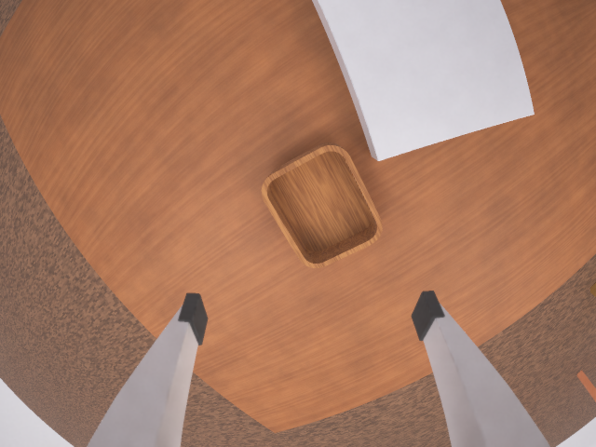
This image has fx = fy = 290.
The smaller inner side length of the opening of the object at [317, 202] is 3 in.
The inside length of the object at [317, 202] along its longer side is 3 in.
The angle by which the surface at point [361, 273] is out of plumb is 90 deg.
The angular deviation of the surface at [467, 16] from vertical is 90 deg.
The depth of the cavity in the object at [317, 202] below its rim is 1 in.
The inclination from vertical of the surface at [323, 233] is 90 deg.
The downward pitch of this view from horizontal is 70 deg.
